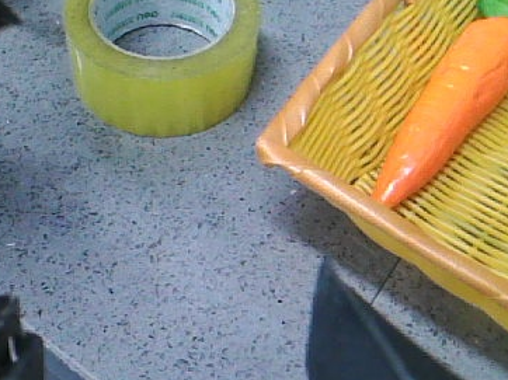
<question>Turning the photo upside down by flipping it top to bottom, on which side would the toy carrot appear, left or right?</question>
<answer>right</answer>
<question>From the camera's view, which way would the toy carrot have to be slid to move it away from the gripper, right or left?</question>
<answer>right</answer>
